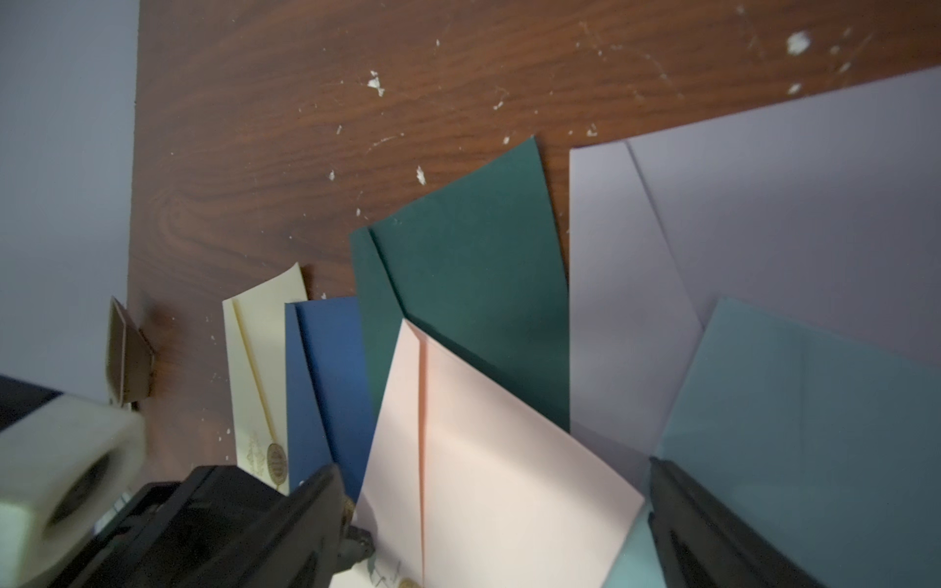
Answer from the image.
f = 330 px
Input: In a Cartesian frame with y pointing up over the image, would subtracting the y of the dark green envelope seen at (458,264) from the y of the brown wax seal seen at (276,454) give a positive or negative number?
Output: negative
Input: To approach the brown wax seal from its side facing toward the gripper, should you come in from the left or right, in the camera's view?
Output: right
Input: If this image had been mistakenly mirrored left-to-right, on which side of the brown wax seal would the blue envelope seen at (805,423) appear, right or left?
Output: left
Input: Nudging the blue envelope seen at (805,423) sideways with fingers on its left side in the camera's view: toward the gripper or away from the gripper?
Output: away from the gripper
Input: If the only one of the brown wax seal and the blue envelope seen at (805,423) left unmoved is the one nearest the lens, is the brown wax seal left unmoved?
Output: no
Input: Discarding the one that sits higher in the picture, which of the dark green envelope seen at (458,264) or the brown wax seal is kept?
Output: the brown wax seal
